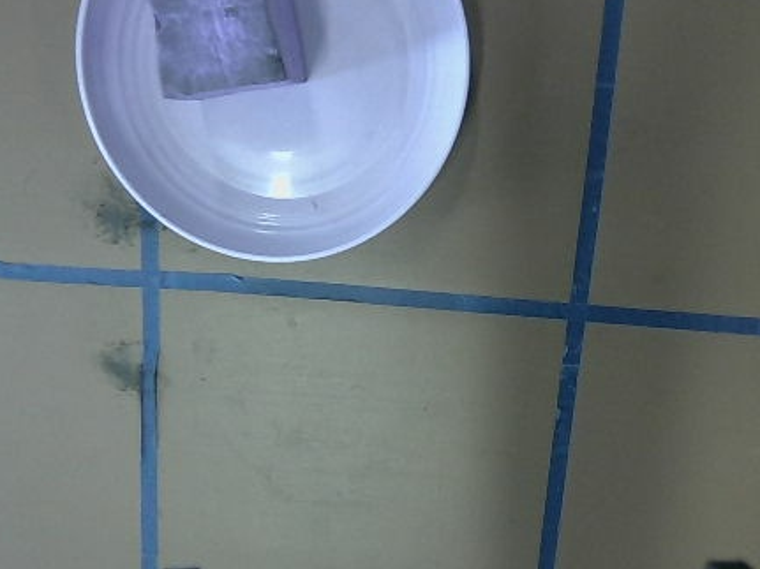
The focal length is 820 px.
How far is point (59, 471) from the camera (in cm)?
49.4
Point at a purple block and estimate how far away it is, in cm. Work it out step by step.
Pixel: (228, 34)
Edge pixels: (155, 31), (292, 7)
Size in pixels = sqrt((292 - 155)^2 + (31 - 7)^2) = 139 px
Real size ≈ 6.7 cm
Depth = focal length * real size / size in pixels = 820 * 6.7 / 139 = 39.5 cm
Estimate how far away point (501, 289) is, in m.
0.450
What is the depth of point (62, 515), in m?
0.500
